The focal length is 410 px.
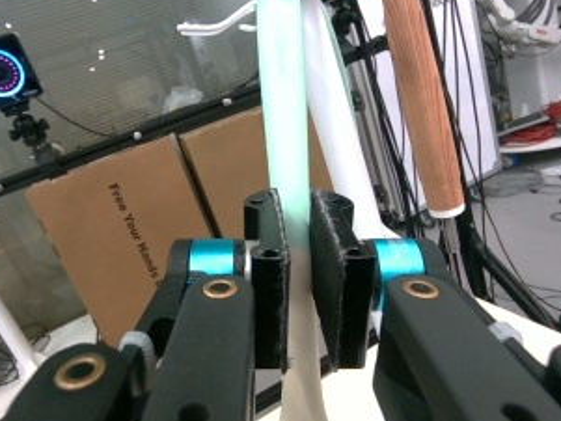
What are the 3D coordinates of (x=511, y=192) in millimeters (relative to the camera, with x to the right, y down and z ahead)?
(1260, -97, 2292)

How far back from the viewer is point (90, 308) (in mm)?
1731

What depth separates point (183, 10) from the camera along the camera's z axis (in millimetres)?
2436

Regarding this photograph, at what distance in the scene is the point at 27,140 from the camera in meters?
0.885

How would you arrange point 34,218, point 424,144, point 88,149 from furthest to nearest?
1. point 34,218
2. point 88,149
3. point 424,144

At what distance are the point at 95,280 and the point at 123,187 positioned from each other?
42.9 cm

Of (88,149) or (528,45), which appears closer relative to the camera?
(88,149)

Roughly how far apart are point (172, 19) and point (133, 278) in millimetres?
1607

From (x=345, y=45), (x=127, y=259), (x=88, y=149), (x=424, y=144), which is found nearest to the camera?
(x=424, y=144)

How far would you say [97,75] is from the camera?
2311mm

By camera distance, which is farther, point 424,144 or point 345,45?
point 345,45

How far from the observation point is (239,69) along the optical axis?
2.630m

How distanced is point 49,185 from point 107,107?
37.75 inches

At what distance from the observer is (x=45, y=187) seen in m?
1.562

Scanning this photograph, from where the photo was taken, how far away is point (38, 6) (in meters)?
2.137

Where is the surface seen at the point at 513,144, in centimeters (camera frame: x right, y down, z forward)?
(141.0, -40.2, 254.5)

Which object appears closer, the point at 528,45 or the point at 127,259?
the point at 127,259

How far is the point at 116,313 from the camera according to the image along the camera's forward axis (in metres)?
1.777

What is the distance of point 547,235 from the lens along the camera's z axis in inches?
72.30

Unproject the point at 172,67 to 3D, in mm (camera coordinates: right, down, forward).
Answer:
(-671, -884, 2466)

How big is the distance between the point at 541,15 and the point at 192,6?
2.019 metres

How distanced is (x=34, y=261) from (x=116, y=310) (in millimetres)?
816

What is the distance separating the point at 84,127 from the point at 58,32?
53.8 centimetres
